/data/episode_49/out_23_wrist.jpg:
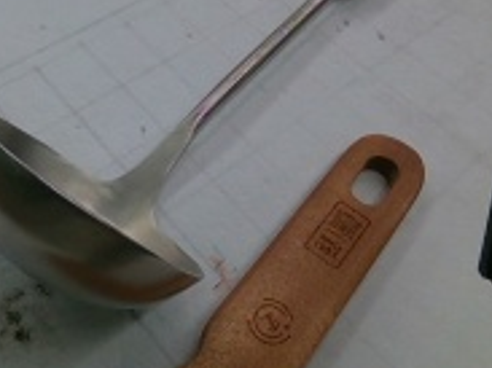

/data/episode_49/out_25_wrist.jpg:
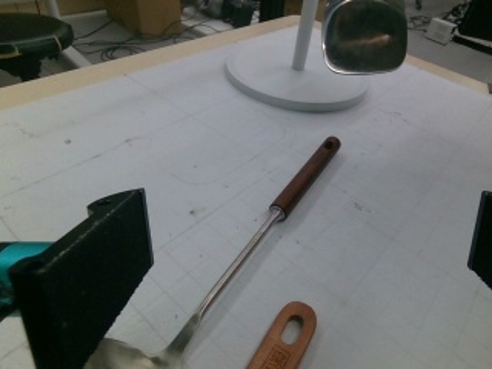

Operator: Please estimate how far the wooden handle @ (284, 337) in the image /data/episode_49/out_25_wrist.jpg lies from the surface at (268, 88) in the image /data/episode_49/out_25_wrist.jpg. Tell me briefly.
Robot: Somewhere around 31.1cm.
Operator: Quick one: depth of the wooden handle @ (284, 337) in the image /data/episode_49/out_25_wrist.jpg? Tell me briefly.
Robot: Approximately 20.7cm.
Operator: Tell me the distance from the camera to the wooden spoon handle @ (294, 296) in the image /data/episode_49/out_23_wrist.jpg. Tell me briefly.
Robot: That's 16.3cm.
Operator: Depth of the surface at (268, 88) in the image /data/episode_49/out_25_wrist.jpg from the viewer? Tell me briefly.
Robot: It's roughly 42.7cm from the lens.
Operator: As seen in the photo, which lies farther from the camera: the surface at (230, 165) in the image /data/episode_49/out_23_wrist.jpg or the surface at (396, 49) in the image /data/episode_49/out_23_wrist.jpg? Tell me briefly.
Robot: The surface at (396, 49) in the image /data/episode_49/out_23_wrist.jpg is further away.
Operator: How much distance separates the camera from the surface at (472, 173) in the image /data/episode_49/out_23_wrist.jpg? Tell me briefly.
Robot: I'd say 20.7cm.
